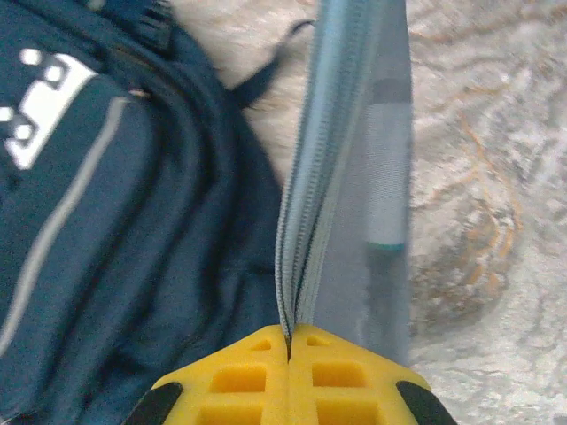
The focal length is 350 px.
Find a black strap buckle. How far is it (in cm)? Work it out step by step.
Pixel: (156, 21)
Edge pixels: (137, 27), (172, 27)
Span in pixels = 172 - 137 = 35 px
True span: about 2.9 cm
Distance from the camera = focal length * true span / span in pixels = 350 * 2.9 / 35 = 29.0 cm
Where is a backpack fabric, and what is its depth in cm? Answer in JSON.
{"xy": [140, 189], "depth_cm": 20.2}
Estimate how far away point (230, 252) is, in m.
0.22
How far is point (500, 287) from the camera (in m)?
0.20
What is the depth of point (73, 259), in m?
0.21
